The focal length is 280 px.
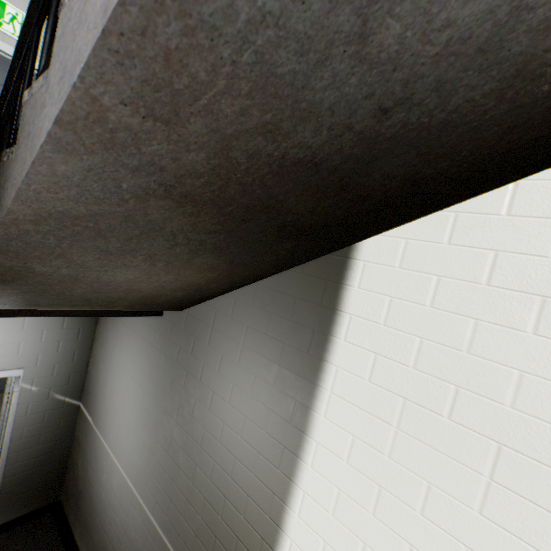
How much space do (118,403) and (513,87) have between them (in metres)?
4.20

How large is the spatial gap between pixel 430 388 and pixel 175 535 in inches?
104

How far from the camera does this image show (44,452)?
386cm

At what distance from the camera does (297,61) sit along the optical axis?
22.7 inches

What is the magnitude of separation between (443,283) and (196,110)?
137cm

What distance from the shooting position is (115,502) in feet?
10.4

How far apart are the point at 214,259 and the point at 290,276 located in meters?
0.63

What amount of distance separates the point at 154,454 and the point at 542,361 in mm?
3188

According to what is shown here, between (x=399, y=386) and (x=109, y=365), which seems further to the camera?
(x=109, y=365)

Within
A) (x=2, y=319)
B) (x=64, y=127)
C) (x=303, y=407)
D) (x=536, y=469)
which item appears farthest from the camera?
(x=2, y=319)

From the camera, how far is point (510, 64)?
674mm

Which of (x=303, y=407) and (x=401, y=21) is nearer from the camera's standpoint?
(x=401, y=21)

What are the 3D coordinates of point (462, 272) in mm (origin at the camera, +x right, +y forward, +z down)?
(922, 1383, -17)

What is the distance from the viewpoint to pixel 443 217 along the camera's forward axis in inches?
57.5

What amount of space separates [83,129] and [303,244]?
115 centimetres

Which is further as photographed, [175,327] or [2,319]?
[2,319]

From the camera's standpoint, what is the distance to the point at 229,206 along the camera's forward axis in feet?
3.51

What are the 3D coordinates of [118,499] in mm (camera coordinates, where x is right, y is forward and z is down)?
(-1776, 3146, 2527)

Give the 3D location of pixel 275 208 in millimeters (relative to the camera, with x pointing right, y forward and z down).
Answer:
(0, 1144, -275)

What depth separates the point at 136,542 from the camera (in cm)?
284

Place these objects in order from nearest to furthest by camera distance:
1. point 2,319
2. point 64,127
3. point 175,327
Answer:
point 64,127
point 175,327
point 2,319

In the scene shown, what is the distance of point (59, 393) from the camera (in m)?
3.84

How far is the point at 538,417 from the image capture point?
45.9 inches
